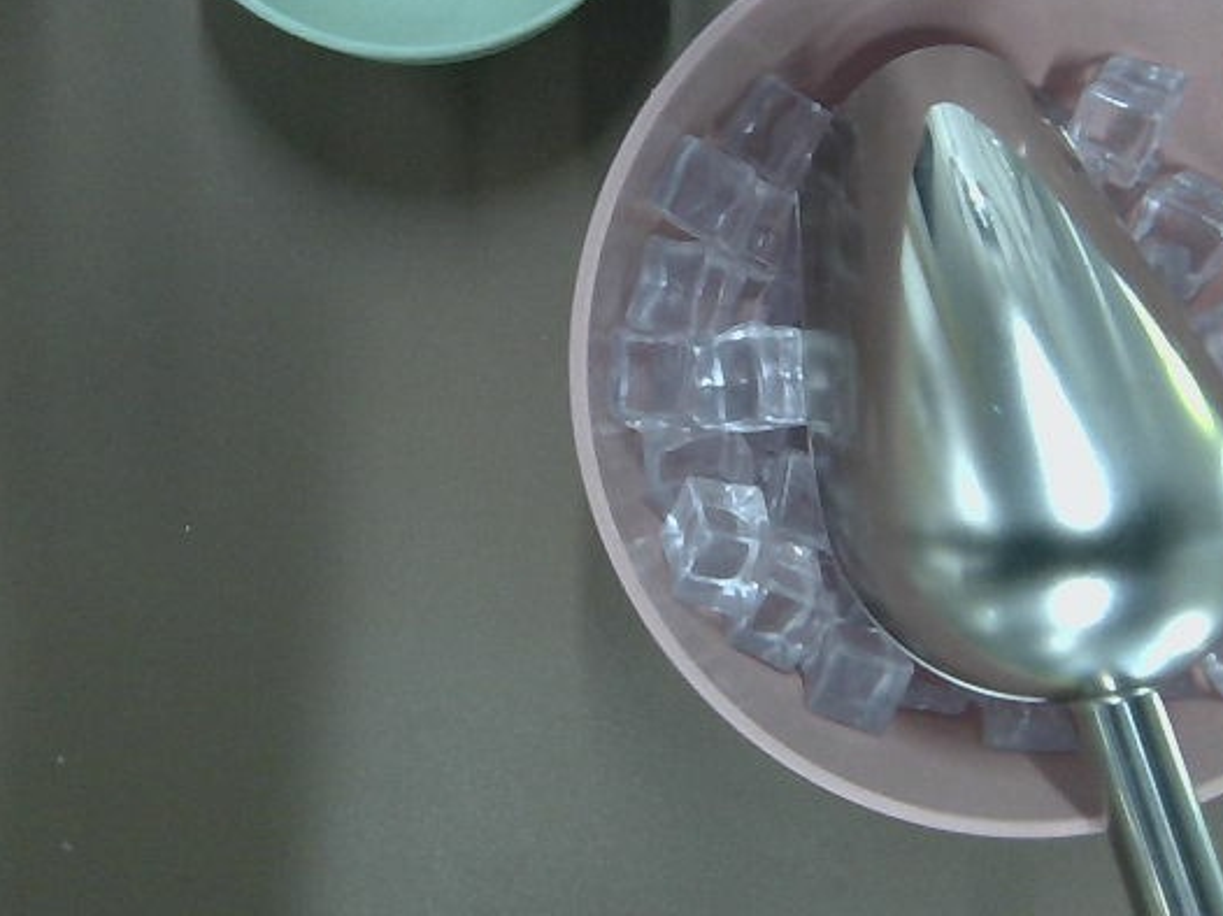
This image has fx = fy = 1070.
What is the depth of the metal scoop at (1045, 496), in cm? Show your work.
Real span ≈ 9.0 cm
Edges: (873, 616), (1219, 377)
Apparent span = √((1219 − 873)² + (616 − 377)²) = 421 px
Depth = focal length × real span / apparent span = 1070 × 9.0 / 421 = 22.9 cm
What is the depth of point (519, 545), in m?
0.318
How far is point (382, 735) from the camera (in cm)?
31.5
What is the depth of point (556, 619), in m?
0.318
